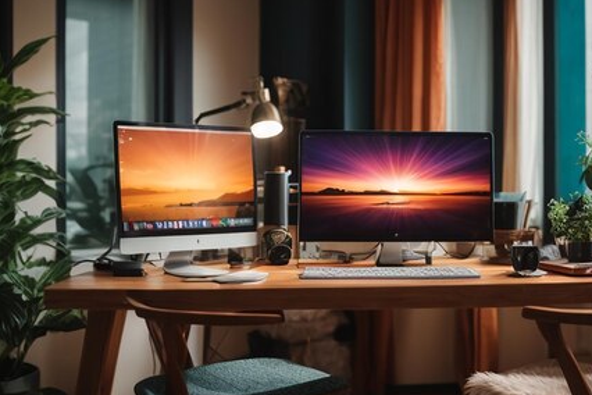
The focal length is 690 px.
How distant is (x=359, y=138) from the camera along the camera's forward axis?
89.7 inches

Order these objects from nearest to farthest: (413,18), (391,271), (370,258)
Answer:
(391,271)
(370,258)
(413,18)

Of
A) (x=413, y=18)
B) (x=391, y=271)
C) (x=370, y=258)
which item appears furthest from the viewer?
(x=413, y=18)

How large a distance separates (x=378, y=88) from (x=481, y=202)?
101 cm

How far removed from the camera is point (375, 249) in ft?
8.22

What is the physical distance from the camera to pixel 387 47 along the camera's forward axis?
305 centimetres

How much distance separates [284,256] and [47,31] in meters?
1.49

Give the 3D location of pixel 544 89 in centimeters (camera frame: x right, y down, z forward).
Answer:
(116, -51, 321)

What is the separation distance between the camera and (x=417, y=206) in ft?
7.45

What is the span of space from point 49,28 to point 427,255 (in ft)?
6.04

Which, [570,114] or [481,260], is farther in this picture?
[570,114]

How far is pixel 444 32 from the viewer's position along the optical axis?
9.97 ft

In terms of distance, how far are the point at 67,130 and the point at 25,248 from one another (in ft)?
2.54

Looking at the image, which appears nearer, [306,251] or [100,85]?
[306,251]

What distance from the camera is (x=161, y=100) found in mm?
3265

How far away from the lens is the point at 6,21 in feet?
9.53

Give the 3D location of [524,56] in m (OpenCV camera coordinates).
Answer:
(1.04, -0.64, 3.10)

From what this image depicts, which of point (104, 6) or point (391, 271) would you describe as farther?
point (104, 6)

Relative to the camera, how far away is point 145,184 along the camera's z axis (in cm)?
208

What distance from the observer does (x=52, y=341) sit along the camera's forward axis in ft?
9.45

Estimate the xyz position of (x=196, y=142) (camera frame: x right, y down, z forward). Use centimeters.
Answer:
(-31, -17, 219)

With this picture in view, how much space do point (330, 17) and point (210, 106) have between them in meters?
0.70

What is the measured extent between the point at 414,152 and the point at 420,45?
901mm
